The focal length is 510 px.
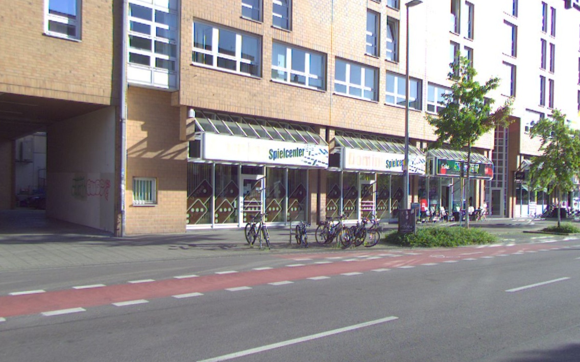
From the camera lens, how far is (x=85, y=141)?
19559mm

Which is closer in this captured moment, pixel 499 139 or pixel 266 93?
pixel 266 93

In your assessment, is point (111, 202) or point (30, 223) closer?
point (111, 202)

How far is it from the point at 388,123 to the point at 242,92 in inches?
375

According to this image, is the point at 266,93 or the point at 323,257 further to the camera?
the point at 266,93

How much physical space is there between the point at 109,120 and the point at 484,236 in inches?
584

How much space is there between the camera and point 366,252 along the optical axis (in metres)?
15.1

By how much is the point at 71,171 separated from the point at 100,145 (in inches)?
128

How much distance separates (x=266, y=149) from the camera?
2090 centimetres

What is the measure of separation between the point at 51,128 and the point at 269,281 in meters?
17.5

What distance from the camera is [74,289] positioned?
331 inches

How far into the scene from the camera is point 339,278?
9.84 metres

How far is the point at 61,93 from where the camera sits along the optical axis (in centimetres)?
1607

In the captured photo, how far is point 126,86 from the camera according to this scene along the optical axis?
17928 millimetres

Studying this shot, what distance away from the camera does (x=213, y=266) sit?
11.4m

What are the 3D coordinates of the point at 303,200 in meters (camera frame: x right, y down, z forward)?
(0.62, 0.90, 24.26)

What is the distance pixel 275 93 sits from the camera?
21872 millimetres

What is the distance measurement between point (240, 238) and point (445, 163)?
1635cm

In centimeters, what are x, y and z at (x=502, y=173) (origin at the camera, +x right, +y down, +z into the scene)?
(1599, -54, 3859)

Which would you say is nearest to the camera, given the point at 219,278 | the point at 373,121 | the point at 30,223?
the point at 219,278

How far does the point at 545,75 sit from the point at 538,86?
1999mm

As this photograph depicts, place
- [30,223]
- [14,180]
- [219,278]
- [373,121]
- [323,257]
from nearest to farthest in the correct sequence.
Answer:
[219,278], [323,257], [30,223], [373,121], [14,180]

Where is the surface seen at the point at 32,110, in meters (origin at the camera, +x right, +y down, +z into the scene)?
(-9.95, -2.62, 19.50)
